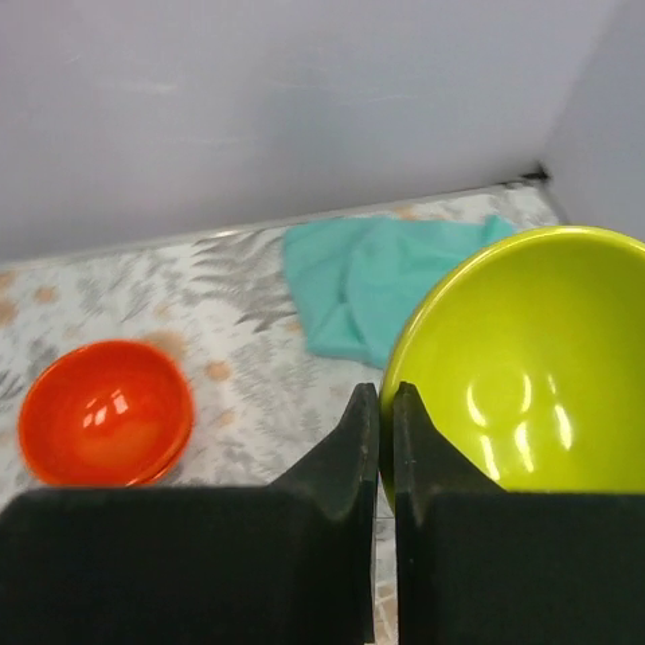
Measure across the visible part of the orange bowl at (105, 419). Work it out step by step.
Real size ≈ 11.4 cm
Edges: (20, 413), (192, 413)
Size in pixels = 192 - 20 = 172 px
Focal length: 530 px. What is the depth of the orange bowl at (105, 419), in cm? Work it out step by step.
Distance = focal length · real size / size in pixels = 530 · 11.4 / 172 = 35.1 cm
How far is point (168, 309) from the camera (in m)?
0.49
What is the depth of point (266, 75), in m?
0.47
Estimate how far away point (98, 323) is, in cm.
47.0
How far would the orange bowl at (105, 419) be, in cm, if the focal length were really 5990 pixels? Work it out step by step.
Distance = focal length · real size / size in pixels = 5990 · 11.4 / 172 = 397.0 cm
